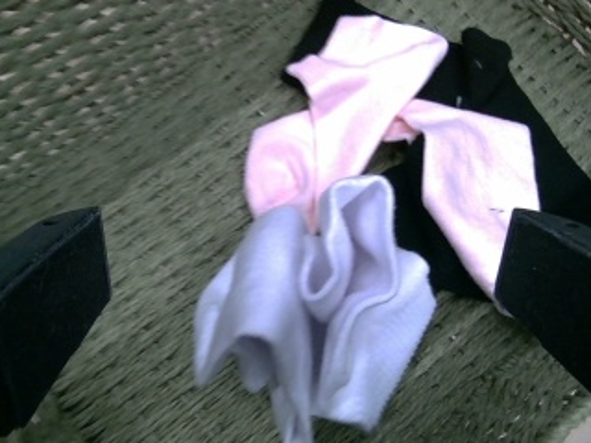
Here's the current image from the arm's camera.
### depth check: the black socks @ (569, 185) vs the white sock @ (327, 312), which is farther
The black socks.

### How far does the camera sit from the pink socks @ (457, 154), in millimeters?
215 millimeters.

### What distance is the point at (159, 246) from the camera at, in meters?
0.227 meters.

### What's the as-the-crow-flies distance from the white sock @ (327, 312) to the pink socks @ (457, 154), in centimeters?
12.0 centimeters.

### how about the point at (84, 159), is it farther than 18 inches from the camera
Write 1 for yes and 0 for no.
0

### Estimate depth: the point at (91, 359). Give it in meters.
0.210 meters.

